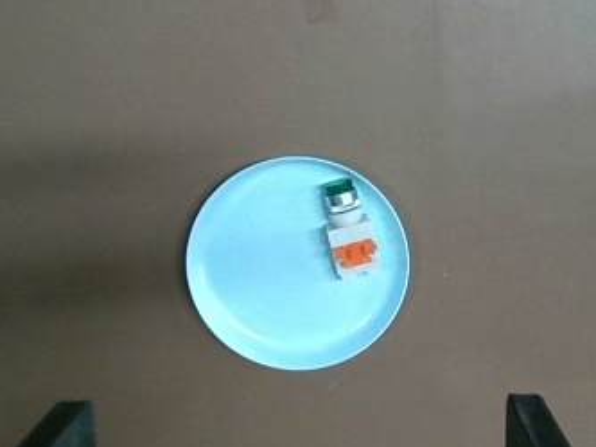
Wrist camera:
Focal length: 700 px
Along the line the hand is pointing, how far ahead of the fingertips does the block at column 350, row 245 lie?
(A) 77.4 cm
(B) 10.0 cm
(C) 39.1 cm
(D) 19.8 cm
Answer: C
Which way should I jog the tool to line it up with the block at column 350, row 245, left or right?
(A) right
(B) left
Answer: A
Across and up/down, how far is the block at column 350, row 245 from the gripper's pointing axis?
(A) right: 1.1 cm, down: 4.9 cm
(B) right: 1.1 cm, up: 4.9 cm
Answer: A
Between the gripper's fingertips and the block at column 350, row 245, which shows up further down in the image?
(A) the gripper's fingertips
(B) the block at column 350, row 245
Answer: A
